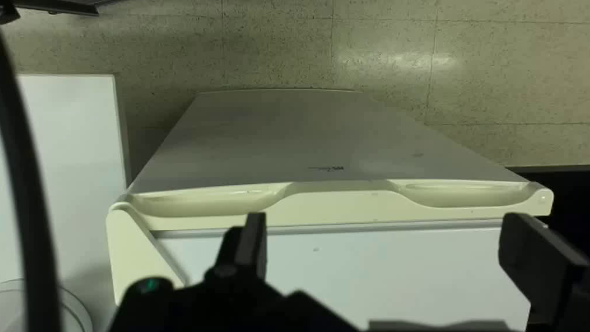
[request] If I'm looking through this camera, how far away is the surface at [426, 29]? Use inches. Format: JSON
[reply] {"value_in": 41.8}
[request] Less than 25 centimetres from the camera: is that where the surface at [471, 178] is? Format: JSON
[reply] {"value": false}
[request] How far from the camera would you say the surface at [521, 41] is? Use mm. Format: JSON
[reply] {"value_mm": 1095}
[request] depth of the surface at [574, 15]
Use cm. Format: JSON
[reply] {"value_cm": 109.1}
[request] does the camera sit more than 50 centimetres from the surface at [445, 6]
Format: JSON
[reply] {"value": true}
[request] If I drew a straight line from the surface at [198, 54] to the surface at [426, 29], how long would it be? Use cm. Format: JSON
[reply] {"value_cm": 55.9}
